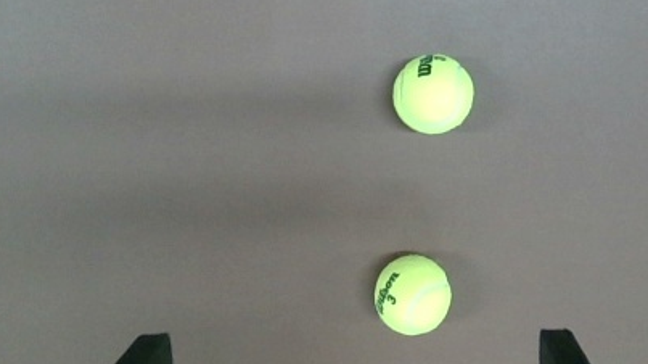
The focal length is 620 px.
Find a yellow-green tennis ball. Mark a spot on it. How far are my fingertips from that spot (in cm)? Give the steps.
Where the fingertips would meet: at (356, 342), depth: about 16.4 cm
Yellow-green tennis ball: at (414, 290), depth: about 52.5 cm
Forward = object depth - fingertip depth = 52.5 - 16.4 = 36.1 cm
Right of the fingertips: about 2.5 cm
Down from the fingertips: about 8.8 cm
Distance = sqrt(forward^2 + right^2 + down^2) = sqrt(36.1^2 + 2.5^2 + 8.8^2) = 37.2 cm
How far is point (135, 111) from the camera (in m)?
0.556
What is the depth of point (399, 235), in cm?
57.7
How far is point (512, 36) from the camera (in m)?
0.555
